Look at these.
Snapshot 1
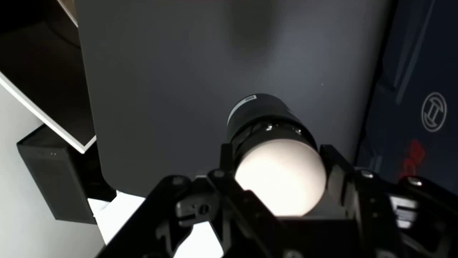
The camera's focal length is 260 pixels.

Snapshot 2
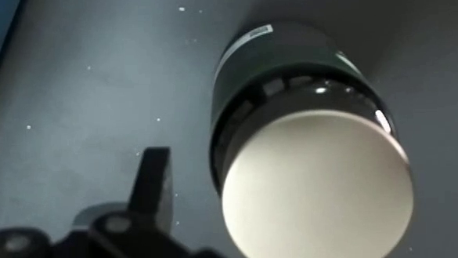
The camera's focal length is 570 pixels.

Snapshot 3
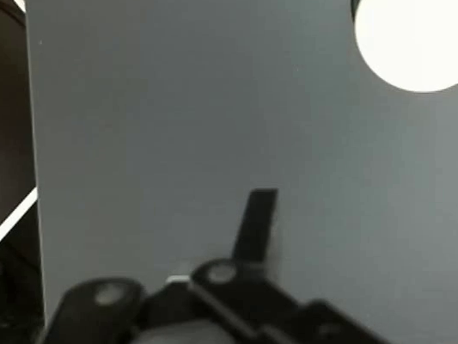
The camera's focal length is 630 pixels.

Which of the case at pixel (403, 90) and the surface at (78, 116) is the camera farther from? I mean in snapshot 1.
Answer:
Looks like the surface at (78, 116).
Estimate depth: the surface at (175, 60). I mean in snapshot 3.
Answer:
Maybe 41.2 cm.
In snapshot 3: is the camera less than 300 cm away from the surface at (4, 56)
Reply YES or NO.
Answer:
YES.
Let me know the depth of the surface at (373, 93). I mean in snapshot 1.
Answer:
Estimated at 39.3 cm.
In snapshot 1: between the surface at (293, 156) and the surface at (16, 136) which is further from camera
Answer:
It would be the surface at (16, 136).
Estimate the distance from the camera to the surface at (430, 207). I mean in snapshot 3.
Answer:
Approximately 41.9 cm.
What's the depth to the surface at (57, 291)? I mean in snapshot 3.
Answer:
Somewhere near 55.7 cm.
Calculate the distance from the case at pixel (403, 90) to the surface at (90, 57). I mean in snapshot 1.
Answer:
Best guess: 45.5 cm.
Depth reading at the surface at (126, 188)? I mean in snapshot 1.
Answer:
Looks like 59.6 cm.
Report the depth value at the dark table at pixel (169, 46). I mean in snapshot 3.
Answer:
40.8 cm, roughly.
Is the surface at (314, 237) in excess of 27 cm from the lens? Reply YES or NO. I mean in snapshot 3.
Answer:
YES.
